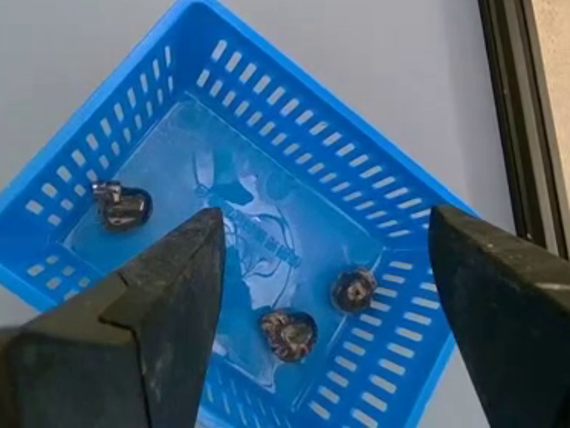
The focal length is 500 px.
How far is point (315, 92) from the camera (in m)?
0.181
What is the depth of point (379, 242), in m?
0.235
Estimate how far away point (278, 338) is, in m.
0.203
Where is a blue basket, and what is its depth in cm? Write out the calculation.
Location: (48, 207)
Edge pixels: (74, 114), (426, 402)
Apparent size = √((426 − 74)² + (402 − 114)²) = 455 px
Real size ≈ 15.1 cm
Distance from the camera = focal length × real size / apparent size = 500 × 15.1 / 455 = 16.6 cm
